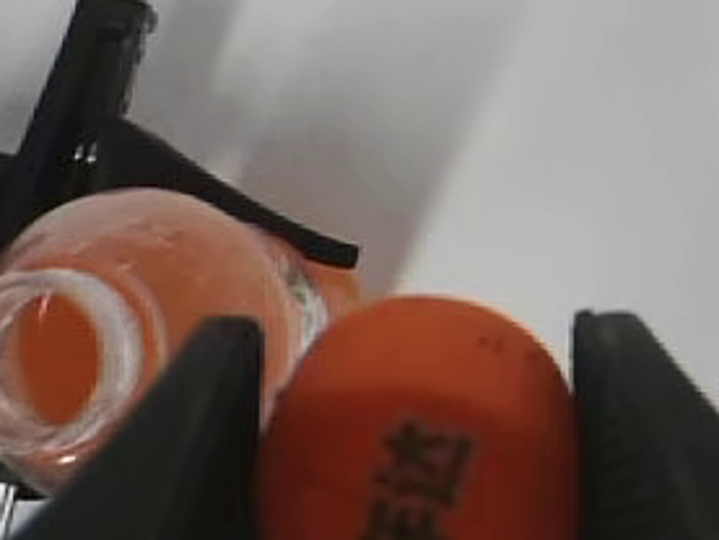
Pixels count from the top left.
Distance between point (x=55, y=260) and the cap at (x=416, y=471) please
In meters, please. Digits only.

0.109

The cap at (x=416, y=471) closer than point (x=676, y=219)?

Yes.

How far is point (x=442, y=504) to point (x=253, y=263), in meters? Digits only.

0.139

